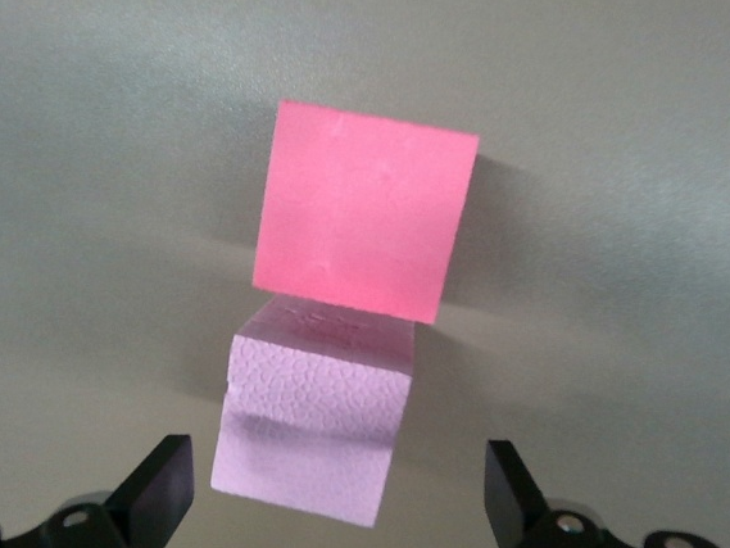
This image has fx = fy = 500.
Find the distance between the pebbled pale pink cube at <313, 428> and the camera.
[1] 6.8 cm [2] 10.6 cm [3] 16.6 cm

[3]

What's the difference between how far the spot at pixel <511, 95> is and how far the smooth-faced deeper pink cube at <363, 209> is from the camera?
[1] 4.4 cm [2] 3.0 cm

[1]

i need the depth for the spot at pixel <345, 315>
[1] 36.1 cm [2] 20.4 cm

[2]

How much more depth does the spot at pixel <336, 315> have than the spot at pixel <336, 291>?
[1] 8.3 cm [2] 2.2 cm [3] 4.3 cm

[3]

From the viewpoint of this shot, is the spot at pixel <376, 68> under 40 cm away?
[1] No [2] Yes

[2]

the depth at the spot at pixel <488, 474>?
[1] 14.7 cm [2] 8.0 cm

[1]

